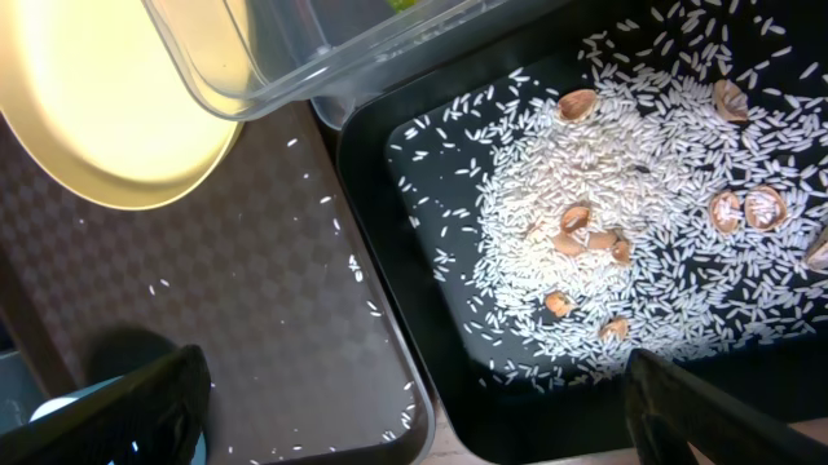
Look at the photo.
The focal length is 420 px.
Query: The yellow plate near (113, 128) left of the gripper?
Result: yes
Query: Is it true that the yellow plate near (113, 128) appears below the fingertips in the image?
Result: No.
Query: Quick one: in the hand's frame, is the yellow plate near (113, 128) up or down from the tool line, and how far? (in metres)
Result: You'd move 0.021 m up.
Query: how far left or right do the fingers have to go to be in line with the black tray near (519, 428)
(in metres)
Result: From here, 0.058 m right.
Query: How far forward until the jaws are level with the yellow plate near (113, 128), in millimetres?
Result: Approximately 190 mm.
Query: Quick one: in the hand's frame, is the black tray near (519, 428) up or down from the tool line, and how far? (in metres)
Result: It's 0.117 m down in the gripper's frame.
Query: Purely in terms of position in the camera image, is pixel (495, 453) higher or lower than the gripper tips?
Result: In the camera image, pixel (495, 453) appears lower than the gripper tips.
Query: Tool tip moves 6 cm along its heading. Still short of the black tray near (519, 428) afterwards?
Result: yes
